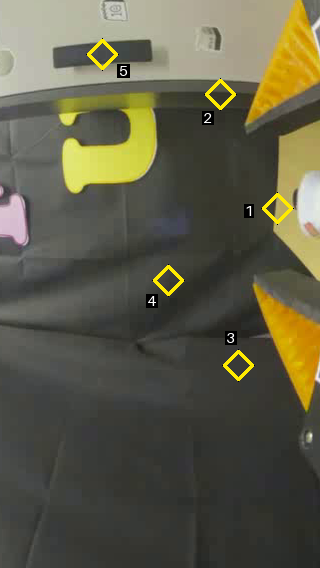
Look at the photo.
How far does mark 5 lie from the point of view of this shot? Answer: about 329 millimeters
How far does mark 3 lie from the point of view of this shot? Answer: about 1059 millimeters
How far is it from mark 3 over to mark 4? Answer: about 413 millimeters
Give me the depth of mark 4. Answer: about 1115 millimeters
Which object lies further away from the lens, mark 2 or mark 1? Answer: mark 1
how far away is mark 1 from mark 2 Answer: about 732 millimeters
